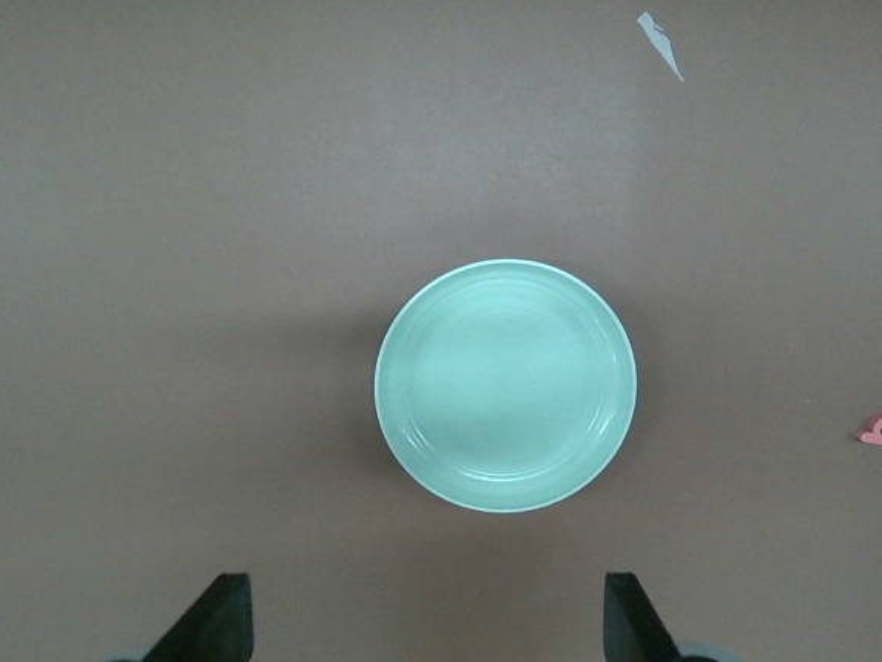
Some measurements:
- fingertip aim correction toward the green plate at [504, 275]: right 38 mm / up 100 mm
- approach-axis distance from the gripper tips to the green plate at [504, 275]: 290 mm
